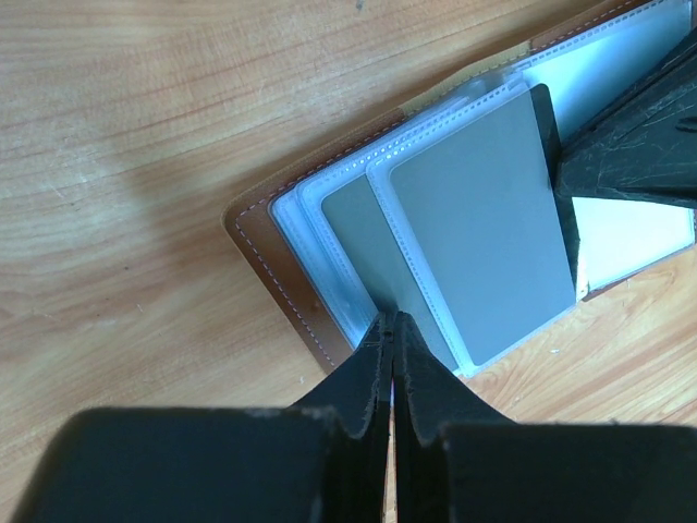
(1) Tell me how far into the scene point (609,409) sits, measured from the camera. Tell me briefly.
Solution: Its depth is about 22.8cm.
(2) Tell me how far into the scene point (499,386) sits, measured from the camera. Tell me briefly.
Solution: Its depth is about 19.5cm.
(3) Tell me how far into the scene point (393,163) sits, measured from the camera. Tell me briefly.
Solution: Its depth is about 12.9cm.
(4) Tell me how far into the scene point (219,169) sits, measured from the camera. Tell me briefly.
Solution: Its depth is about 13.0cm.
(5) Tell me how far into the scene point (418,233) sits, measured from the camera. Tell me briefly.
Solution: Its depth is about 13.9cm.
(6) Tell me how far into the scene point (233,331) sits, measured from the camera. Tell me briefly.
Solution: Its depth is about 14.8cm.
(7) What distance separates point (588,268) from the camera? Tell me briefly.
Solution: Around 16.3cm.
(8) Not the pixel distance, the real one: how far is point (499,386) from point (233,331)? Tell me briefly.
Solution: About 11.5cm apart.
